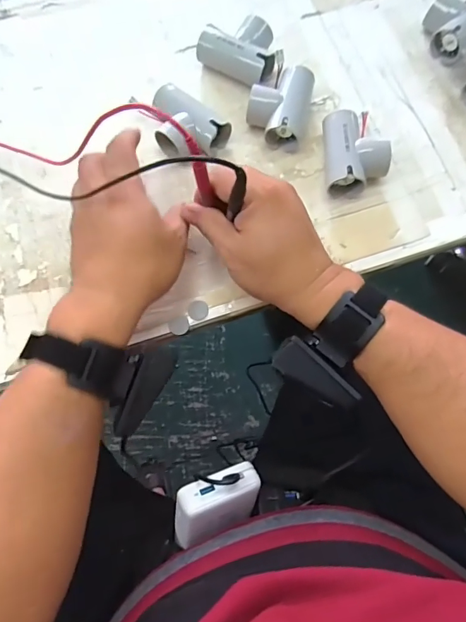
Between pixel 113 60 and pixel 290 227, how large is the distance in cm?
30.5

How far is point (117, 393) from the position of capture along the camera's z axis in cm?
31.1

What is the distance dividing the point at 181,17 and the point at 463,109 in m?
0.312

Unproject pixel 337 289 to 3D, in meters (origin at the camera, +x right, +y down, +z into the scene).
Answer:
(0.076, -0.016, 0.315)

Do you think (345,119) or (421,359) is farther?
(345,119)

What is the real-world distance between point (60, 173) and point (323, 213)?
257mm

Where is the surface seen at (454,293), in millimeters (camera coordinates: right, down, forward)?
(585, -46, 1143)

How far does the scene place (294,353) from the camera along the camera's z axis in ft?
1.064

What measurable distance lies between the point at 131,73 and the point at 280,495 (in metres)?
0.451

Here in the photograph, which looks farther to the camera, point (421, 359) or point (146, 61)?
point (146, 61)

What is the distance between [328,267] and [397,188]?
14.3cm

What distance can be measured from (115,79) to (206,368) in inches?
30.35

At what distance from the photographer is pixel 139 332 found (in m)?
0.375

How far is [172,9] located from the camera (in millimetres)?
474

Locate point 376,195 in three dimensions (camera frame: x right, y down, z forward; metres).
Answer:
(0.136, -0.110, 0.410)

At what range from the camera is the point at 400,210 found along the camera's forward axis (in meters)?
0.405

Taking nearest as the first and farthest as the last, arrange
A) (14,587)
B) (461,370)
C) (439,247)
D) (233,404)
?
(14,587)
(461,370)
(439,247)
(233,404)

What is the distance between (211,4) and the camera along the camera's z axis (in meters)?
0.474

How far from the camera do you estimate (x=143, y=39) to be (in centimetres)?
46.7

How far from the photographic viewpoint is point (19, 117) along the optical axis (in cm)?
44.1

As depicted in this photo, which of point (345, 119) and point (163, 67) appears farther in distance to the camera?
point (163, 67)

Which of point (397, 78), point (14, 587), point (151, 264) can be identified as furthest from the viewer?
point (397, 78)

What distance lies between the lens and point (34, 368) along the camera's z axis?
0.929 feet
